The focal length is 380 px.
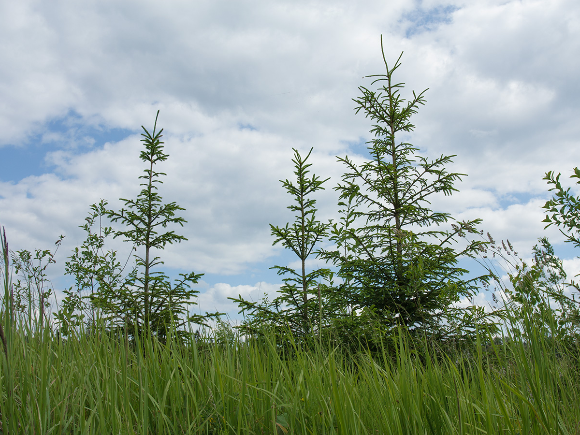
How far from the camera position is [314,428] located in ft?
6.24

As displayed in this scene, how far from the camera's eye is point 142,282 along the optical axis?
830 centimetres

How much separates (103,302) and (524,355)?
7.18 meters

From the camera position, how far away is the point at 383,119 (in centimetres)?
894

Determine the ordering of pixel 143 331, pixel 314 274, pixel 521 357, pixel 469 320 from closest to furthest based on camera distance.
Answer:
1. pixel 521 357
2. pixel 143 331
3. pixel 469 320
4. pixel 314 274

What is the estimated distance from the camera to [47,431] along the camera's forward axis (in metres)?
1.74

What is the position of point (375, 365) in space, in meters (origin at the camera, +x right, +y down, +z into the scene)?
(0.58, 1.00, 2.53)

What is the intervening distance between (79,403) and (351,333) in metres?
4.56

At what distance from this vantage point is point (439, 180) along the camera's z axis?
7.88 metres

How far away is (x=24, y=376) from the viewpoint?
189 cm

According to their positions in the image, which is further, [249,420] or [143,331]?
[143,331]

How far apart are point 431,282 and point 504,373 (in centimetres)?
380

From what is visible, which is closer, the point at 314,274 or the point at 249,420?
the point at 249,420

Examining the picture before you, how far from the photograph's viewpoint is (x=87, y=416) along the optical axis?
2.26m

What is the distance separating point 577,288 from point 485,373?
3276 millimetres

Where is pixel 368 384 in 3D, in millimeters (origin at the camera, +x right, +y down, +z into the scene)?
(542, 1153, 2596)

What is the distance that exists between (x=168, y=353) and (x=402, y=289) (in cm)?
498

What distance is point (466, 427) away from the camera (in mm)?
2174

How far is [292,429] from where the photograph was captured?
200cm

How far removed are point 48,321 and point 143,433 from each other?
46.4 inches

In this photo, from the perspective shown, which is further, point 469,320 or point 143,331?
point 469,320

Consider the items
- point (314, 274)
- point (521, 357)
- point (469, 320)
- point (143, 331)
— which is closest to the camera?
point (521, 357)

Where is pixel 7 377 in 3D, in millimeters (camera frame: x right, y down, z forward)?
(-1082, 611, 1458)
